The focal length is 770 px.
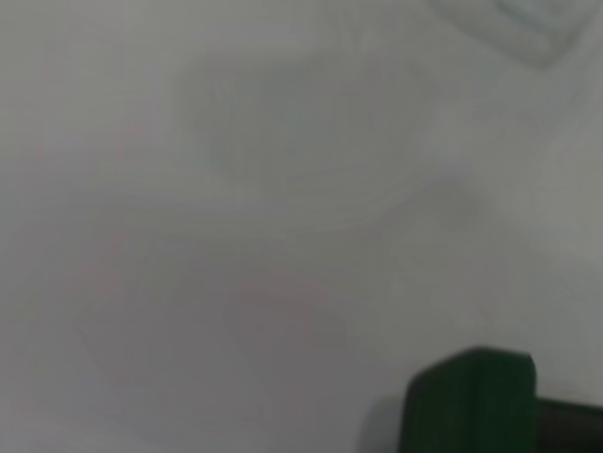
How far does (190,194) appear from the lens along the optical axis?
0.32m

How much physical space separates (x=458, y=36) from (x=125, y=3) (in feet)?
0.50

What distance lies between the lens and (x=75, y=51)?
351mm

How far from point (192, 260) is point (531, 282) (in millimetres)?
133

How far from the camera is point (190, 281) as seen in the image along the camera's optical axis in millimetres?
308

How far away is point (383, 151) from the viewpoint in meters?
0.32

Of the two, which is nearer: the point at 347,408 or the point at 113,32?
the point at 347,408

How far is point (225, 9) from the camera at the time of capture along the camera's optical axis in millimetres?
352

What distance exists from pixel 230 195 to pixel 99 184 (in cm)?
5.7

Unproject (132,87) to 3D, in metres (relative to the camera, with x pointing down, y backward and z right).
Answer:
(-0.062, -0.341, -0.075)

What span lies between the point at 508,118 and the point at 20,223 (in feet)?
0.68

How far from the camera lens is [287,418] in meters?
0.29

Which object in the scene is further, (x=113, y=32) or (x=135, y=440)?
(x=113, y=32)

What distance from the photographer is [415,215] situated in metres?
0.31

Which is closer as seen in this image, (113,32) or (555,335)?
(555,335)

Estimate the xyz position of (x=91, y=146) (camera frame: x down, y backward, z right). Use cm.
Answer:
(-3.5, -33.2, -9.1)

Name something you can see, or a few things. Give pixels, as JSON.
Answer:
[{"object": "case", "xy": [469, 451]}]

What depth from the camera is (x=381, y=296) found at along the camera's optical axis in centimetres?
30.2
